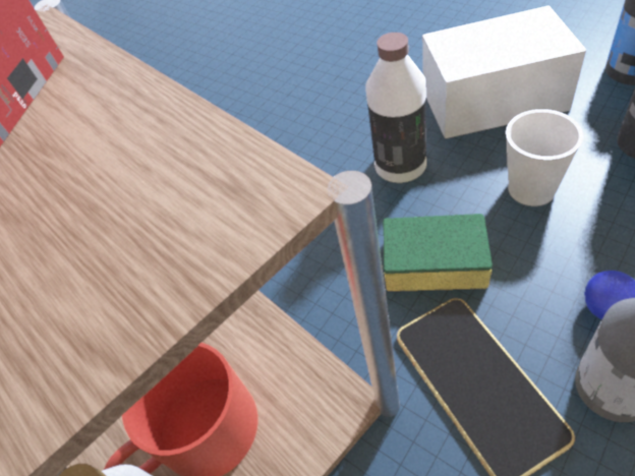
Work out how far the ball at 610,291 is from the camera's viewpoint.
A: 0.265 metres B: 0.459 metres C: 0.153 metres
B
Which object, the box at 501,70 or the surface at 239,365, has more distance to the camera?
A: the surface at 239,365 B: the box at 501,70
B
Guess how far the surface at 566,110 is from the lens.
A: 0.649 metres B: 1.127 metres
A
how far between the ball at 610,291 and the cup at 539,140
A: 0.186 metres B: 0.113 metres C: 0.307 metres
A
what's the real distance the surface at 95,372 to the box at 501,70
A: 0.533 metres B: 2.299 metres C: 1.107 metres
A
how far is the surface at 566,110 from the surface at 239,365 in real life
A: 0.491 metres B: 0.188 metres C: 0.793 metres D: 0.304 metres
A
